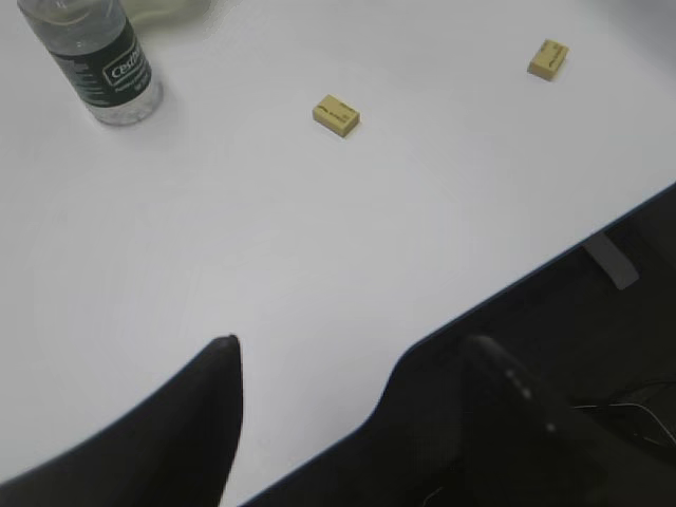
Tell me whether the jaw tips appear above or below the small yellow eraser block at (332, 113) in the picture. below
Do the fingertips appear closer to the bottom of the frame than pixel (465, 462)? no
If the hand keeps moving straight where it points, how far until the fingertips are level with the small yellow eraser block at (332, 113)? 0.310 m
